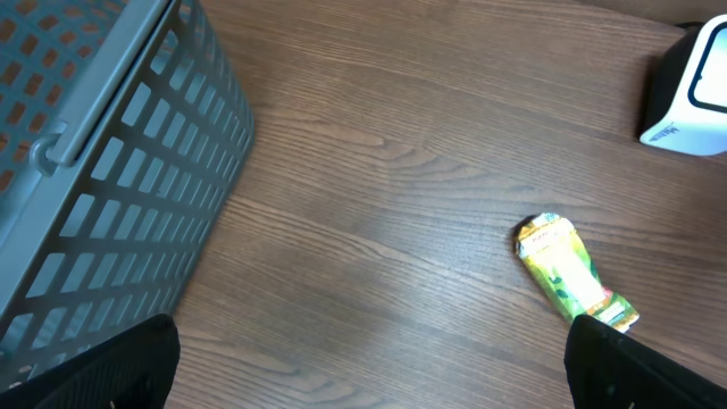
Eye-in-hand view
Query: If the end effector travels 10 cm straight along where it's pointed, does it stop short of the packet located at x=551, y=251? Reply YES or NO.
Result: YES
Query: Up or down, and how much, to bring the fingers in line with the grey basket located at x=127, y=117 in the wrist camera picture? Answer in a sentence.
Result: Jog 2.3 cm up.
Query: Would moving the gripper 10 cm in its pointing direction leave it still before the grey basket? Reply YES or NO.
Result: YES
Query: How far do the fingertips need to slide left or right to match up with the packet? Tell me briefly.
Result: About 19.8 cm to the right.
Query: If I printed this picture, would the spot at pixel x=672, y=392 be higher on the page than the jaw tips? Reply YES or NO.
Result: NO.
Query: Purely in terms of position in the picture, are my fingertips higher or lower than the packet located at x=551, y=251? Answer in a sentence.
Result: In the picture, the fingertips appear lower than the packet located at x=551, y=251.
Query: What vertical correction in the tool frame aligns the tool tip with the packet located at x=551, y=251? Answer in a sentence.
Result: Go 14.3 cm down.
